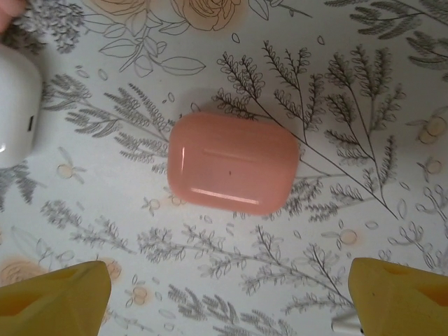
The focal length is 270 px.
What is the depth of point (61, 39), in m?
0.128
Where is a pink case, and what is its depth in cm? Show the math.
Location: (232, 164)
Endpoints: (168, 152), (294, 175)
Size in pixels = sqrt((294 - 168)^2 + (175 - 152)^2) = 128 px
Physical size: about 5.7 cm
Distance = focal length * physical size / size in pixels = 270 * 5.7 / 128 = 12.0 cm
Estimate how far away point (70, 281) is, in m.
0.075
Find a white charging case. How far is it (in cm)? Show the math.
Location: (21, 80)
Endpoints: (21, 54), (21, 161)
Size in pixels = 161 - 54 = 107 px
Physical size: about 5.1 cm
Distance = focal length * physical size / size in pixels = 270 * 5.1 / 107 = 12.9 cm
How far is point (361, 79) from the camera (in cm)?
12.4
